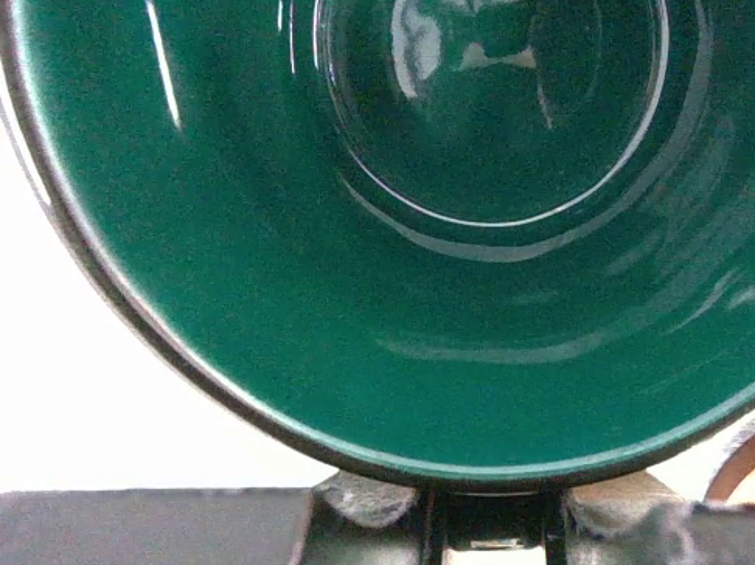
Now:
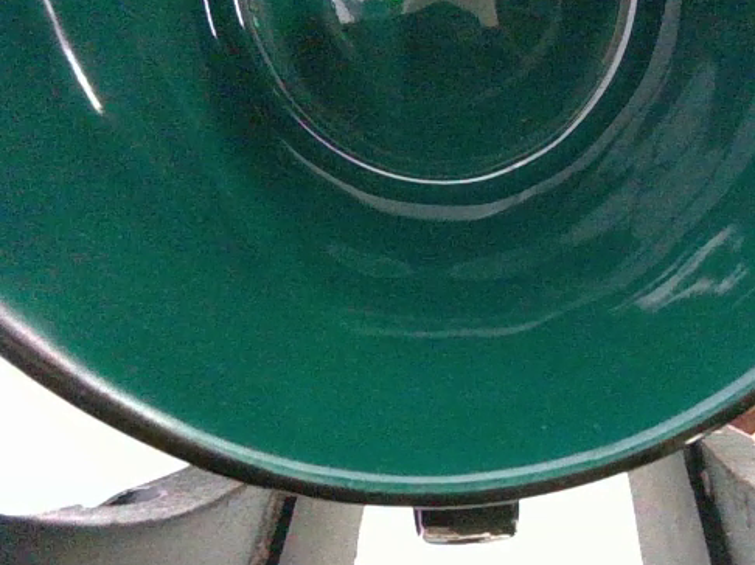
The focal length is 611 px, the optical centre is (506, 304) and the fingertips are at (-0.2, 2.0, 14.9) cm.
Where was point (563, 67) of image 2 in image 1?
[599, 127]
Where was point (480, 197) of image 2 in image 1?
[524, 239]
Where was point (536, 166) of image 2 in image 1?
[574, 212]
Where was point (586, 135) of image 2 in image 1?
[619, 185]
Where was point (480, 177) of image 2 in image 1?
[524, 220]
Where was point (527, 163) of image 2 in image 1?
[566, 209]
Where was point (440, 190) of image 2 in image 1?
[488, 232]
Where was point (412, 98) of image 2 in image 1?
[465, 153]
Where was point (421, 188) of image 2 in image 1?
[471, 231]
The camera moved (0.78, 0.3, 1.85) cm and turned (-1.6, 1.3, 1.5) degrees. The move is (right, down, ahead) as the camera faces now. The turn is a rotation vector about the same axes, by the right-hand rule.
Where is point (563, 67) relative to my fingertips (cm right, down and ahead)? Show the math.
Same point in image 1: (599, 127)
Lens distortion: small
Without the rotation = (599, 127) rotated by (1.6, -1.3, -1.5) degrees = (581, 107)
Parallax in y = 107 - 67 = 40 px
Pixels from centre = 107 - 304 = -197 px
Depth = (focal length * move down - pixels from centre * move ahead) / parallax = (611 * 0.3 - (-197) * 1.85) / 40 = (183.3 - (-364.45)) / 40 = 547.75 / 40 = 13.7 cm
Right of the camera = (x - centre x) * depth / focal length = (563 - 506) * 13.7 / 611 = 1.3 cm
Down from the camera = (y - centre y) * depth / focal length = (67 - 304) * 13.7 / 611 = -5.3 cm
From the fingertips = (right, down, depth) - fingertips = (1.3, -5.3, 13.7) - (-0.2, 2.0, 14.9) = (1.5, -7.3, -1.2) cm
Would closing now pinch that exact spot? no
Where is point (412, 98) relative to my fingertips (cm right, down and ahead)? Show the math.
Same point in image 1: (465, 153)
Lens distortion: small
Without the rotation = (465, 153) rotated by (1.6, -1.3, -1.5) degrees = (446, 136)
Parallax in y = 136 - 98 = 38 px
Pixels from centre = 136 - 304 = -168 px
Depth = (focal length * move down - pixels from centre * move ahead) / parallax = (611 * 0.3 - (-168) * 1.85) / 38 = (183.3 - (-310.8)) / 38 = 494.1 / 38 = 13.0 cm
Right of the camera = (x - centre x) * depth / focal length = (412 - 506) * 13.0 / 611 = -2.0 cm
Down from the camera = (y - centre y) * depth / focal length = (98 - 304) * 13.0 / 611 = -4.4 cm
From the fingertips = (right, down, depth) - fingertips = (-2.0, -4.4, 13.0) - (-0.2, 2.0, 14.9) = (-1.8, -6.4, -1.9) cm
Would closing now pinch that exact spot? no
